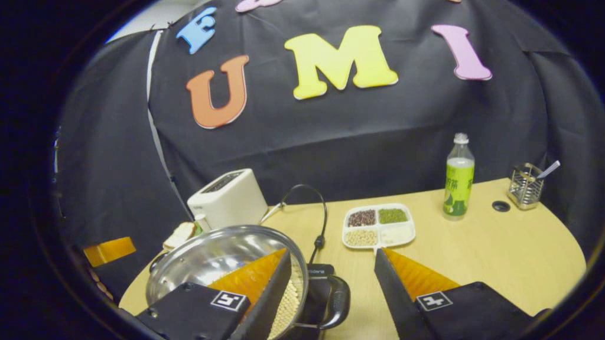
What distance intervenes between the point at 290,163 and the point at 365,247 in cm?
44.6

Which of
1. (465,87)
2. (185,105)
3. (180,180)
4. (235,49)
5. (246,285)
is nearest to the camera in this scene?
(246,285)

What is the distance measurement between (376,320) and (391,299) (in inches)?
7.71

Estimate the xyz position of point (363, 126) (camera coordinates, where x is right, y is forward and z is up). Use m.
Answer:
(0.197, 0.593, 0.165)

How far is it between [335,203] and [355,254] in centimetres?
23.6

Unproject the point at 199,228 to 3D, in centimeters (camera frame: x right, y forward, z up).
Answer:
(-33.2, 51.5, -20.1)

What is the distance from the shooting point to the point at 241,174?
1.724 feet

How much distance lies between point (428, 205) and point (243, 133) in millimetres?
669

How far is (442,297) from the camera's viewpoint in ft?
0.164

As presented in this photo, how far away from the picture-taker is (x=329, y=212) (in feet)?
1.725

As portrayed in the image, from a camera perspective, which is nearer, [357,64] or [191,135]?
[357,64]

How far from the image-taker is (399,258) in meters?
0.108

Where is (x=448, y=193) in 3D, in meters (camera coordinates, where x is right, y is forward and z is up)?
(0.321, 0.331, -0.057)

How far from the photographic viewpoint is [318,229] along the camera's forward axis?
0.457 m

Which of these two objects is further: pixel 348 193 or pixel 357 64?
pixel 348 193

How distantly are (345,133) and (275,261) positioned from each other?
1.840 ft

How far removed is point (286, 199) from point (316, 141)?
0.279 meters

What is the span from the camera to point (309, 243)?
0.412 metres

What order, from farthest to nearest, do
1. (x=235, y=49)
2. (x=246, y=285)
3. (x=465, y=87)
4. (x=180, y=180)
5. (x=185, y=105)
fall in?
(x=180, y=180) → (x=185, y=105) → (x=235, y=49) → (x=465, y=87) → (x=246, y=285)

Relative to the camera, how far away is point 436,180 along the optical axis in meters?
0.574

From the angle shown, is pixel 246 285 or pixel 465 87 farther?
pixel 465 87

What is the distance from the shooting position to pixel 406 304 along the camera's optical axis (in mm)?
58

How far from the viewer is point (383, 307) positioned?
19.8 cm
